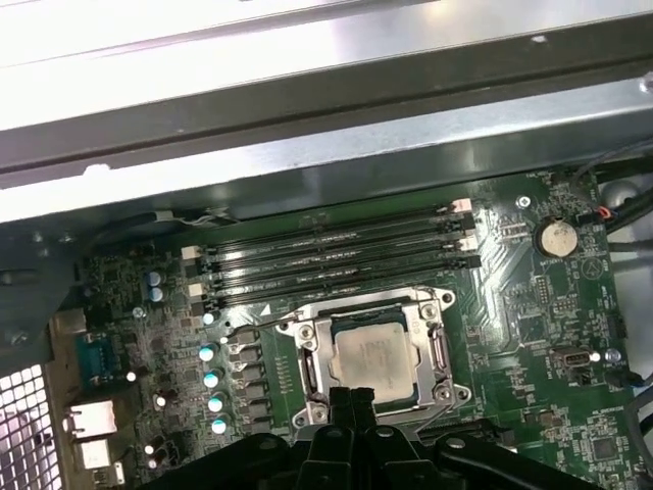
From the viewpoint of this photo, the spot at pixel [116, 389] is 9 inches away.
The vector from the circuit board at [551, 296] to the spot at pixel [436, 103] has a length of 7 inches.
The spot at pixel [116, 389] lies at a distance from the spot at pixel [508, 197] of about 10 inches.
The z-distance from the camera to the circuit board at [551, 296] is 9 inches.
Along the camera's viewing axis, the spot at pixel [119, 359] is 9 inches out.
